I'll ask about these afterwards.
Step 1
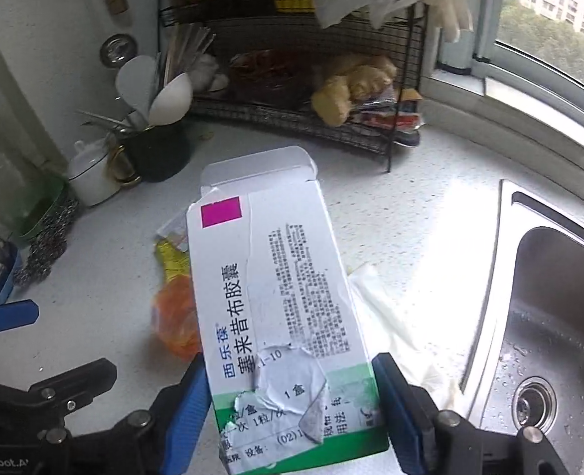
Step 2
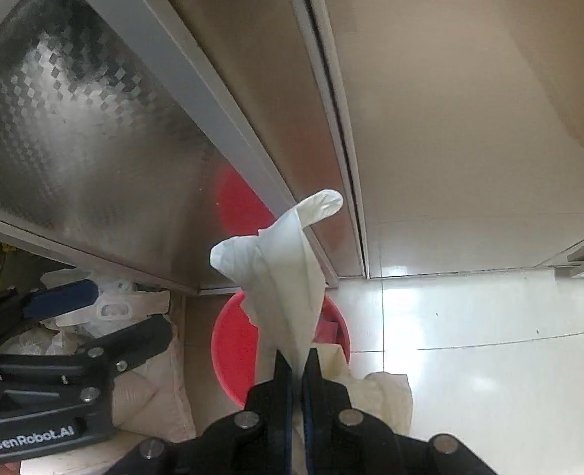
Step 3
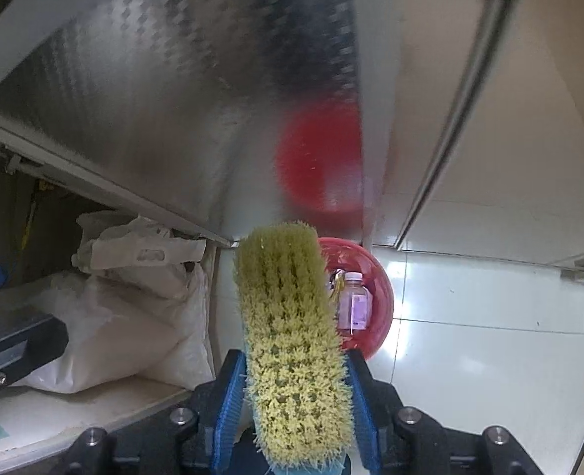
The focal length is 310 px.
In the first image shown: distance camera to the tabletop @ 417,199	31.7 centimetres
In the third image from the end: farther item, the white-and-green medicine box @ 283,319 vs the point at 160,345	the point at 160,345
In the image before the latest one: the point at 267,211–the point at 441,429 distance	58.3 centimetres
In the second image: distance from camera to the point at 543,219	28.4 centimetres
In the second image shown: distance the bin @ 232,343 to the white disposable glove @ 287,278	38.9 centimetres
